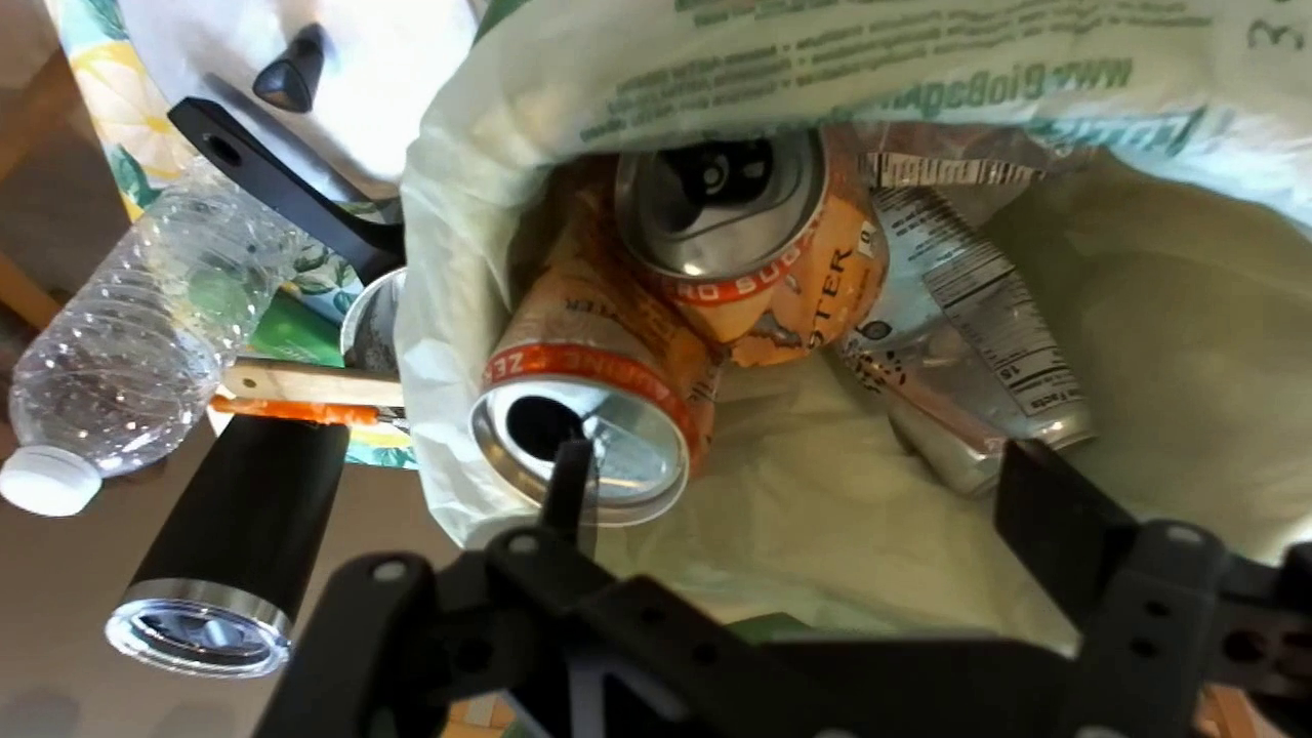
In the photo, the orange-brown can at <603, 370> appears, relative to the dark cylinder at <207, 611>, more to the right.
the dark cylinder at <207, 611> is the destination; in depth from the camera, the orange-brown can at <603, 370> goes farther
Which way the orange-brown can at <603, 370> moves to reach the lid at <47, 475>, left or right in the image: left.
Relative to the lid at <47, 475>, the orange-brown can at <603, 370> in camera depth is closer.
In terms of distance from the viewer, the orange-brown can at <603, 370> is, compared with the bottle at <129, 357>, closer.
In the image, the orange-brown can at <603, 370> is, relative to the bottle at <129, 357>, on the right.
